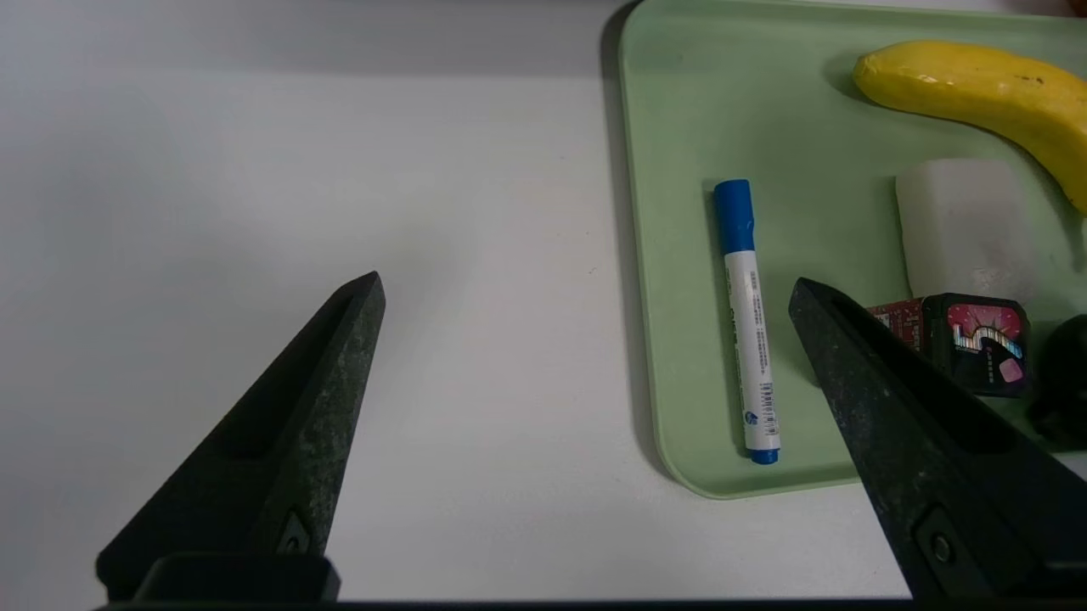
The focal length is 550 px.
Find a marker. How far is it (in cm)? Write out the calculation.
Position in the image: (734, 189)
Edge pixels: (730, 180), (765, 464)
Span in pixels = √((765 − 730)² + (464 − 180)²) = 286 px
Actual span ≈ 14.4 cm
Depth = focal length × actual span / span in pixels = 550 × 14.4 / 286 = 27.7 cm
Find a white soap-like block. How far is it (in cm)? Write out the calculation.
Position in the image: (968, 247)
Edge pixels: (902, 240), (1027, 225)
Span in pixels = √((1027 − 902)² + (240 − 225)²) = 126 px
Actual span ≈ 6.7 cm
Depth = focal length × actual span / span in pixels = 550 × 6.7 / 126 = 29.2 cm
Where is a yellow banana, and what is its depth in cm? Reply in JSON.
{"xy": [987, 87], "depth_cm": 29.9}
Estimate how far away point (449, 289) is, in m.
0.27
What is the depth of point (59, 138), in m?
0.25
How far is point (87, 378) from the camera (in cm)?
23.5
